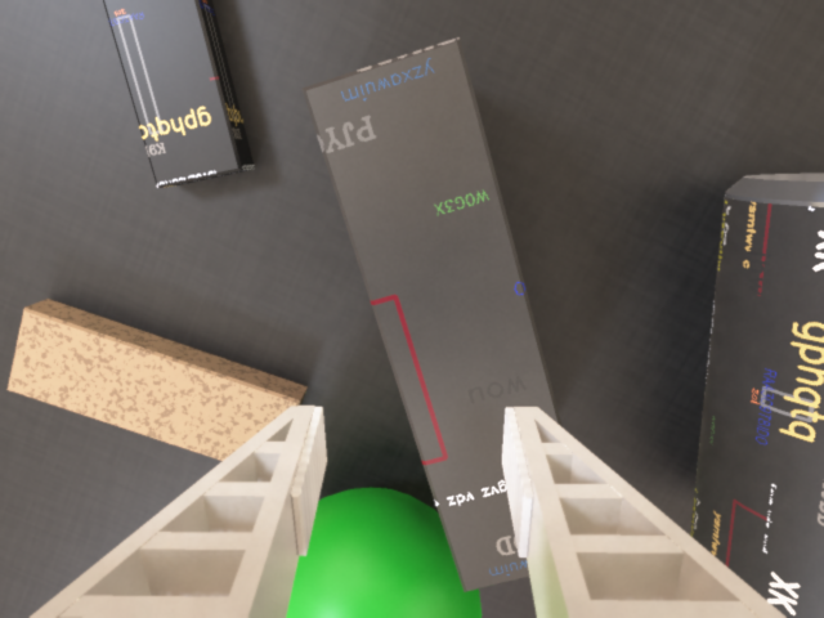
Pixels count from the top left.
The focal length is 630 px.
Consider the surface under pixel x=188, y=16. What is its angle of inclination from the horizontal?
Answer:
0°.
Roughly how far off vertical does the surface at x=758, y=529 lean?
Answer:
27°.
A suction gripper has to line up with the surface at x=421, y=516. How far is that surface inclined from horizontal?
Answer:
88°.
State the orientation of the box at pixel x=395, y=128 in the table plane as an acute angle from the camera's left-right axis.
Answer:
73°.
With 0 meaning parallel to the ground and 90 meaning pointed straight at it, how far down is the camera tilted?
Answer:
76°.
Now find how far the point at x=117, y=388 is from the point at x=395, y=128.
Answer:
13 cm.
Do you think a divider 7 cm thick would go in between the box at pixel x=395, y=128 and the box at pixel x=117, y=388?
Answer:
No.
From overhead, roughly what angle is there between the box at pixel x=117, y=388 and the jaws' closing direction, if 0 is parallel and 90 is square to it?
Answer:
20°.
